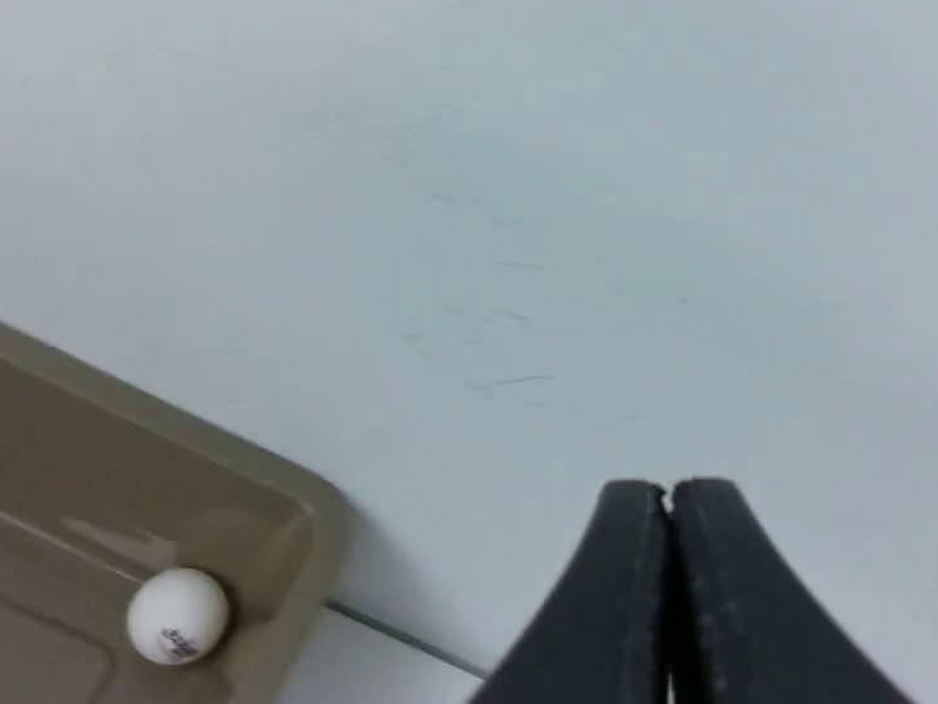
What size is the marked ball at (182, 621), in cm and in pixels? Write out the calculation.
True size ≈ 4.0 cm
Edge pixels: (144, 583), (209, 648)
Size in pixels = √((209 − 144)² + (648 − 583)²) = 92 px
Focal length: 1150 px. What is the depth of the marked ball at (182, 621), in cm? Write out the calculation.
Depth = focal length × true size ÷ size in pixels = 1150 × 4.0 ÷ 92 = 50.0 cm
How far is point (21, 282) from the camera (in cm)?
41.8
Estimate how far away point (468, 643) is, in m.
0.554
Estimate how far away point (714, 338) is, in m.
0.336
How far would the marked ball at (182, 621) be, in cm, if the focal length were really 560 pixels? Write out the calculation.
Depth = focal length × true size ÷ size in pixels = 560 × 4.0 ÷ 92 = 24.3 cm
